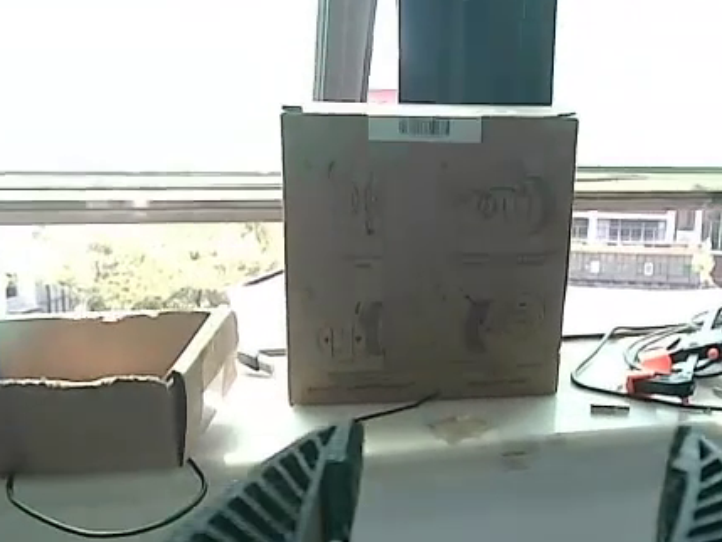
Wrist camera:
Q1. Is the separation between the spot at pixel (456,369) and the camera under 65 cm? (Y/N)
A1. Y

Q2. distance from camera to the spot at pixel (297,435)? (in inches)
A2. 17.7 in

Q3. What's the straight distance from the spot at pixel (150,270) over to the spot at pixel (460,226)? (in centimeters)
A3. 58.1 cm

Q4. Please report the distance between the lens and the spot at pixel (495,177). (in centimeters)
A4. 46.8 cm

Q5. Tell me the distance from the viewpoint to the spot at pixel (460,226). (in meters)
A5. 0.474 m

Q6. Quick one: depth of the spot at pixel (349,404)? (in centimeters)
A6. 49.4 cm

